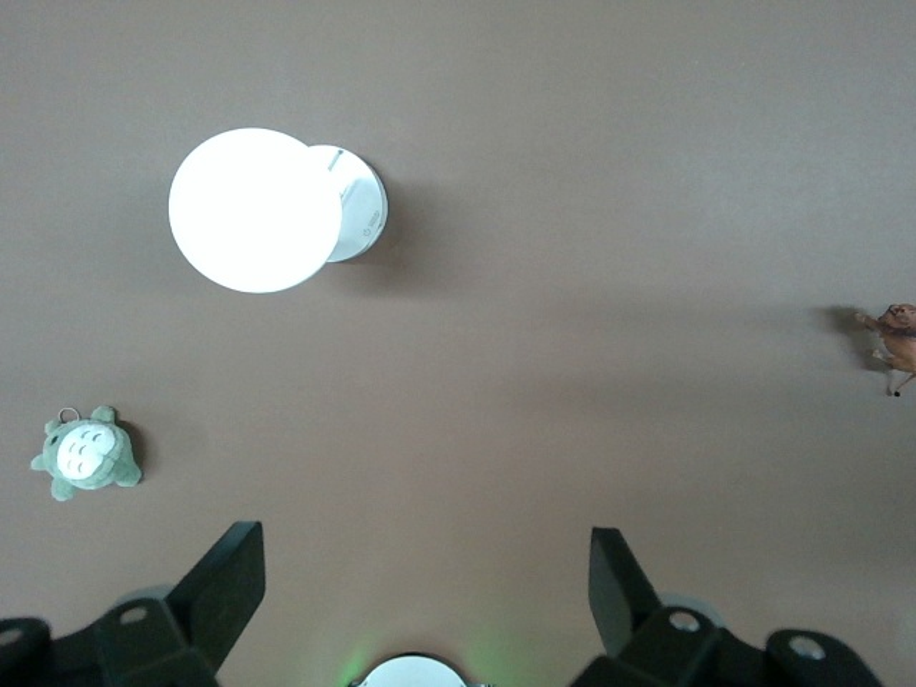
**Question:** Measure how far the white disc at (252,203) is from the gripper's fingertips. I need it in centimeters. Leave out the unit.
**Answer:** 28.7

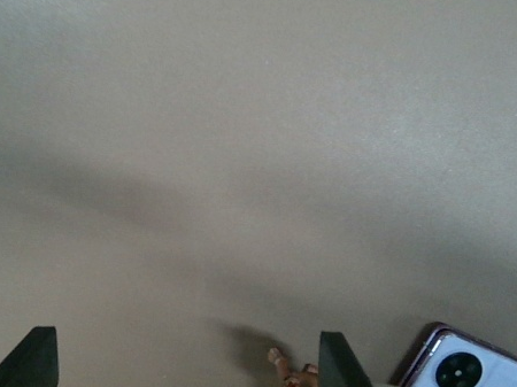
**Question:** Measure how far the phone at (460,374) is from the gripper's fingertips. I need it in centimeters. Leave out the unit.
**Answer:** 22.4

